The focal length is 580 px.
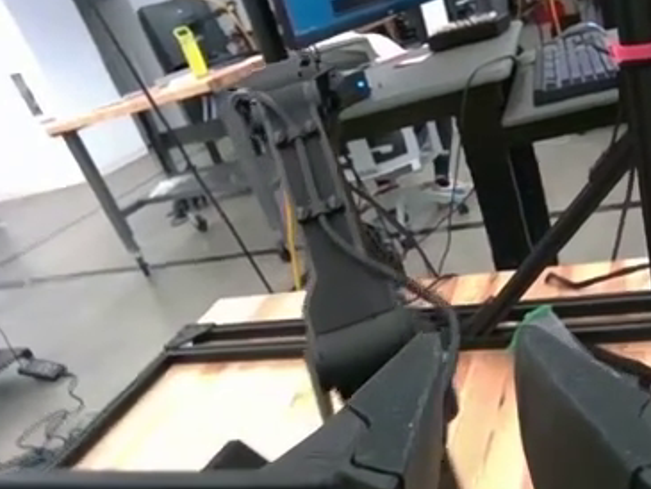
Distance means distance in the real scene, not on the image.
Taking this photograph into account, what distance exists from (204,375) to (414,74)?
691 millimetres

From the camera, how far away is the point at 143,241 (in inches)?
169.92

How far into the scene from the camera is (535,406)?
0.086m

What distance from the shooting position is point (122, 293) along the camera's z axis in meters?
3.561

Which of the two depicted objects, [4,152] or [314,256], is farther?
[4,152]

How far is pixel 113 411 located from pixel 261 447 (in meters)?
0.274

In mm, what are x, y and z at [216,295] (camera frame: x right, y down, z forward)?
(-539, 262, 3085)

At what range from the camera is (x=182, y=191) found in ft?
11.926

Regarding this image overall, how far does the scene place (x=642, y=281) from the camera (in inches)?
26.23

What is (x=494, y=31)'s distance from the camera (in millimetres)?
1244

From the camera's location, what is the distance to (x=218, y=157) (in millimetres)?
3820

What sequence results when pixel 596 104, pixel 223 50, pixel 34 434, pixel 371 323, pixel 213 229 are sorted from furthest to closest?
pixel 213 229
pixel 223 50
pixel 34 434
pixel 596 104
pixel 371 323

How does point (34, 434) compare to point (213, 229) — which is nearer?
point (34, 434)

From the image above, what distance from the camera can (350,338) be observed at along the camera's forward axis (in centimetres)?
37.8

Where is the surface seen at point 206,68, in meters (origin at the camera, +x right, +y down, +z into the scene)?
(-0.607, -0.920, 3.201)

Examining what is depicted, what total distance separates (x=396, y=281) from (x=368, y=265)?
2.4 centimetres

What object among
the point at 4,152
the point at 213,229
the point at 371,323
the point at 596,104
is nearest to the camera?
the point at 371,323

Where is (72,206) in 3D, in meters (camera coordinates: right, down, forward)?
(-2.156, -0.328, 5.459)

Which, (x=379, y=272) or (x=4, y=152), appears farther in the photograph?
(x=4, y=152)

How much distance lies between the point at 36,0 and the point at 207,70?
10.794ft

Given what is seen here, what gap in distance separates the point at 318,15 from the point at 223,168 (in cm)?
282.0

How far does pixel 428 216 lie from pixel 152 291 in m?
1.613

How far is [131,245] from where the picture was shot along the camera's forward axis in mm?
3745
